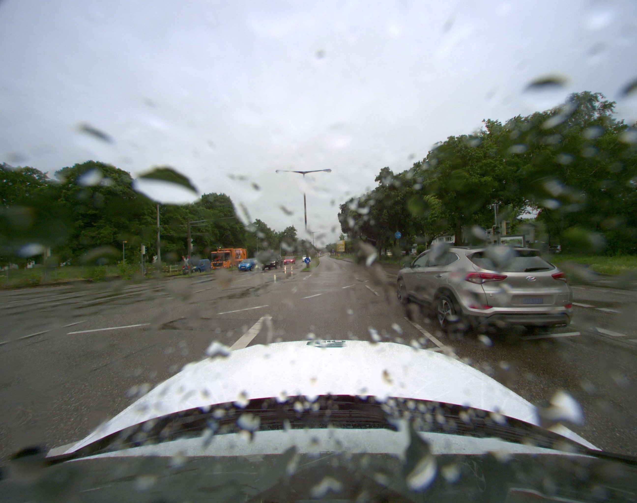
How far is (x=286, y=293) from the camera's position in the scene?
30.7ft

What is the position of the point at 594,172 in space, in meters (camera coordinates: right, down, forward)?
(27.78, -7.82, 24.40)

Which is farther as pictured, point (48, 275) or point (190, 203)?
point (190, 203)

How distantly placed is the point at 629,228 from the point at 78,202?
63319mm

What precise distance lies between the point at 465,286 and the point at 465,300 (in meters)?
0.23

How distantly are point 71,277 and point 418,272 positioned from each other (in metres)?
38.6

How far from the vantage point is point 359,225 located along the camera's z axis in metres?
39.1

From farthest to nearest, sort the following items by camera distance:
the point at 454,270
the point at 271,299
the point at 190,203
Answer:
1. the point at 190,203
2. the point at 271,299
3. the point at 454,270

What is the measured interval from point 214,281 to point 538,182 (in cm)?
4080

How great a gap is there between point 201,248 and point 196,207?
725 inches

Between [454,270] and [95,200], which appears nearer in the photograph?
[454,270]

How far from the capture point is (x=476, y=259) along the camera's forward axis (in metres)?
3.87

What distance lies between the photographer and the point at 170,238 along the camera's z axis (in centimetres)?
5489

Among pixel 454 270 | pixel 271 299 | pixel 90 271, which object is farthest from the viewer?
pixel 90 271

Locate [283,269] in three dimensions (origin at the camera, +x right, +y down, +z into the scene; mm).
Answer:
(-3919, 1881, 23548)

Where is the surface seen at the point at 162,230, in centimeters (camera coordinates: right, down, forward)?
(-2808, -337, 4174)

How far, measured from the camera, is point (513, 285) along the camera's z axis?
345cm

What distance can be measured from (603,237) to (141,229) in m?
57.4

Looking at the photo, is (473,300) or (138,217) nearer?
(473,300)

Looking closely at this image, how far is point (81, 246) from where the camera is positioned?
36.3m

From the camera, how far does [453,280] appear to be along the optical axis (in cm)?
418

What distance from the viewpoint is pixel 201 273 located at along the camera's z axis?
25.3 m

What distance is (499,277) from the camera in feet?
11.6
